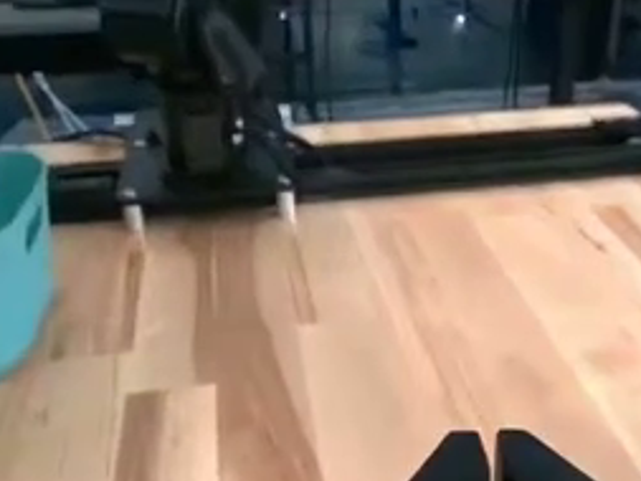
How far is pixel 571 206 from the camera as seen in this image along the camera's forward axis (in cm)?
59.5

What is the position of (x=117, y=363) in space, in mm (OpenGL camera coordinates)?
(-105, -65, -441)

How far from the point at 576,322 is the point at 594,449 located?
11.0 cm

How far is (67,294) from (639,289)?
346 mm

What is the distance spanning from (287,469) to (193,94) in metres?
0.318

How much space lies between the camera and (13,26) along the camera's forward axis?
0.982 metres

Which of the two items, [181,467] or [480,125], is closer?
[181,467]

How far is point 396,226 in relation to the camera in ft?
1.903

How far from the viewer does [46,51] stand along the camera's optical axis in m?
1.002

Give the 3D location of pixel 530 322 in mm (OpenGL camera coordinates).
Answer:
(119, -46, -452)

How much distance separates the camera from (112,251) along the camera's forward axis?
56.6 centimetres

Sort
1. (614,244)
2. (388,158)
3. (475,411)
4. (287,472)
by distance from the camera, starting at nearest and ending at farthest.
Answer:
1. (287,472)
2. (475,411)
3. (614,244)
4. (388,158)

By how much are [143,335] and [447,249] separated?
0.663 ft

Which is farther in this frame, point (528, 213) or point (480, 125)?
point (480, 125)

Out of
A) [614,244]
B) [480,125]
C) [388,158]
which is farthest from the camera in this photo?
[480,125]

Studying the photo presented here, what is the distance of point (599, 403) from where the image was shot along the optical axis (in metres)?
0.382

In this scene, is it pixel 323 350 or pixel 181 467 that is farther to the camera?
pixel 323 350

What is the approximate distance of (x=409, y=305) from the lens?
0.478 metres

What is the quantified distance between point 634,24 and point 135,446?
141.65 inches

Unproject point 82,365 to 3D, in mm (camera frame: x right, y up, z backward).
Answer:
(-123, -67, -441)

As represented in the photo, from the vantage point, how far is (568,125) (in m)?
0.763

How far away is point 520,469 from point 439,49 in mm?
3850

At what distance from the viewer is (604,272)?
499 mm
